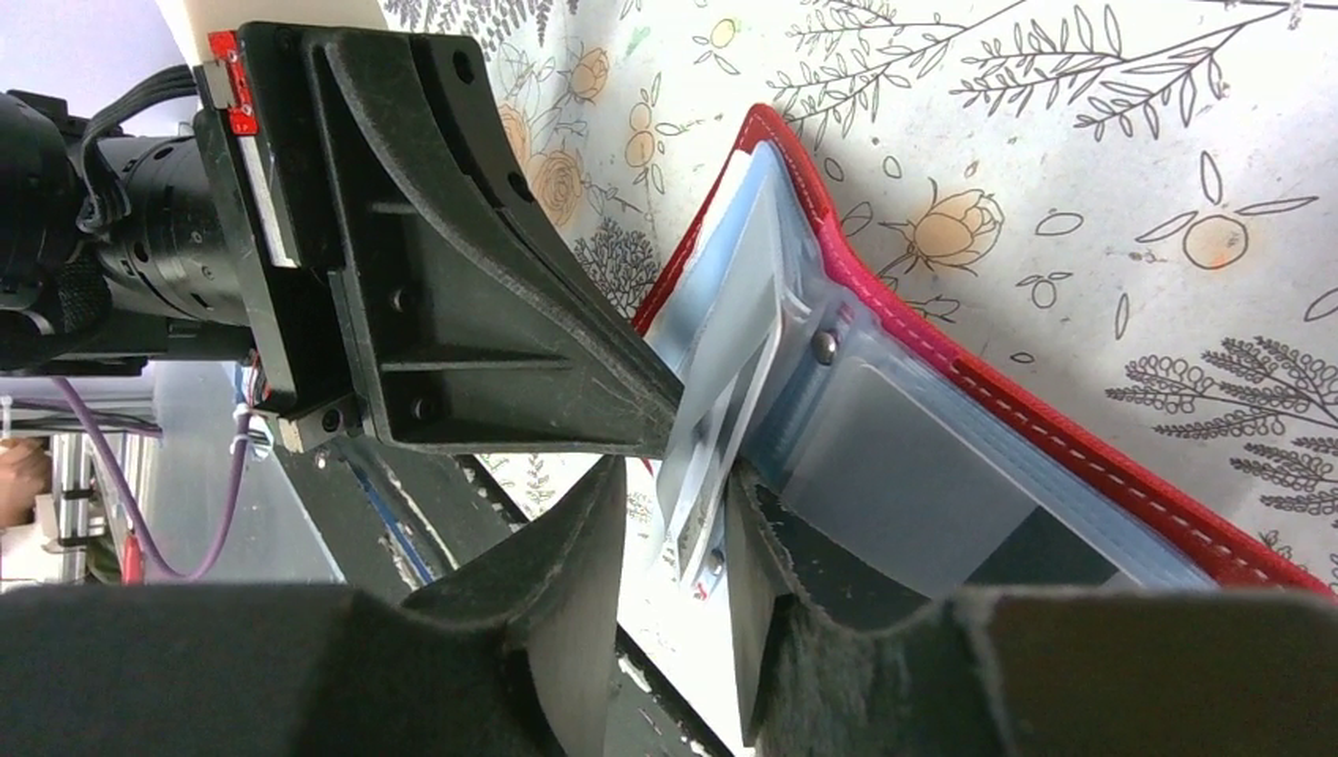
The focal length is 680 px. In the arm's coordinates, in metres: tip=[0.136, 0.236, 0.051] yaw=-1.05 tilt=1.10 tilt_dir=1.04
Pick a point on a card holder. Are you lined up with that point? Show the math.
Card holder: pixel (950, 480)
Going straight down, the gripper lands at: (788, 455)
Gap right in the image ≈ 0.047 m
Gap up in the image ≈ -0.002 m
Image right, in the arm's axes = (cos(yaw), sin(yaw)) = (cos(-1.05), sin(-1.05)) = (0.498, -0.867)
Image up, in the arm's axes = (-sin(yaw), cos(yaw)) = (0.867, 0.498)
Move = gap right × image right + gap up × image up = 0.047 × (0.498, -0.867) + (-0.002) × (0.867, 0.498) = (0.022, -0.042) m
Target = tip + move = (0.136, 0.236) + (0.022, -0.042) = (0.158, 0.194) m
Length of the move = √(0.022² + (-0.042)²) = 0.047 m
Lined up (within 0.02 m)? 0.047 ≥ 0.02, so no
